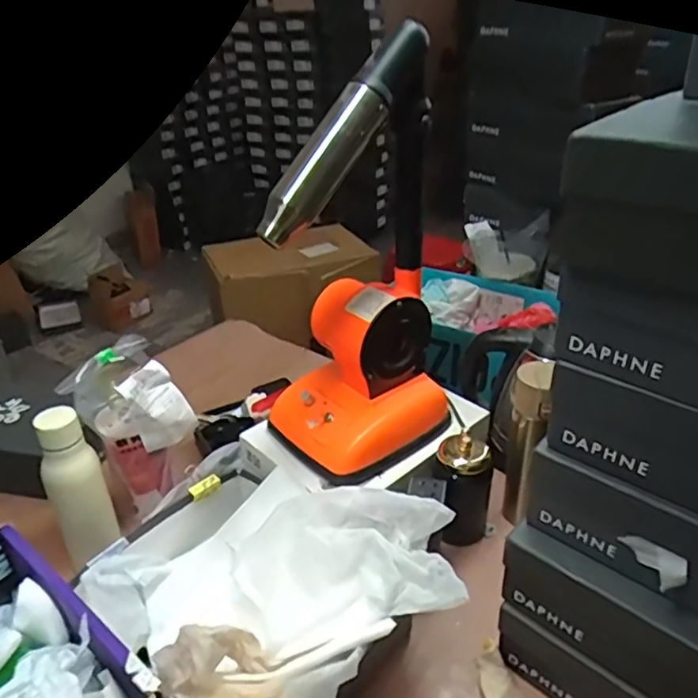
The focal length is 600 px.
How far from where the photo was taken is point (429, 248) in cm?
202.7

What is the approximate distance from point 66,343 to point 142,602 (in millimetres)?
2116

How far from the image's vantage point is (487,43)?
3.672 ft

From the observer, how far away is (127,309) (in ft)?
8.64

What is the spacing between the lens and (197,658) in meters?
0.53

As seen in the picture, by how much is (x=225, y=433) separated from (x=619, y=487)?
1.919 ft

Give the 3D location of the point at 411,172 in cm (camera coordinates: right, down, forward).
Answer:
(7.3, -20.6, 70.1)

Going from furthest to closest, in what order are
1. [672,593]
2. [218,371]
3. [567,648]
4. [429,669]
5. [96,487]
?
[218,371] > [96,487] > [429,669] > [567,648] > [672,593]

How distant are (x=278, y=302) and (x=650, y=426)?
1.24m

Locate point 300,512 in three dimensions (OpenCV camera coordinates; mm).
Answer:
(-55, 185, 679)

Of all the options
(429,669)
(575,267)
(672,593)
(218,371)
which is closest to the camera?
(575,267)

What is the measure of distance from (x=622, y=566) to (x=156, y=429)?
548 mm

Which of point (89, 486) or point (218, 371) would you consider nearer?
point (89, 486)

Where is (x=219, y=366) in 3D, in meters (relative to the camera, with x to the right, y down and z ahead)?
(-0.265, 0.036, 1.230)

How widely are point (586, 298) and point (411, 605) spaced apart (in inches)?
13.32

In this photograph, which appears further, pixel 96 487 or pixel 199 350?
pixel 199 350

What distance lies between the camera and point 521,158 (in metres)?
1.11

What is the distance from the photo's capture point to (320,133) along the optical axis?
625 millimetres

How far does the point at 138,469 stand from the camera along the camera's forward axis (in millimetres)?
807

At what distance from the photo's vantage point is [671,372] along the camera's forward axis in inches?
17.40

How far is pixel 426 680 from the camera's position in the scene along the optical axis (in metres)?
0.68

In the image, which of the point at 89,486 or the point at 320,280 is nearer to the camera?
the point at 89,486

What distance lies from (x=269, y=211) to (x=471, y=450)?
38.4 cm
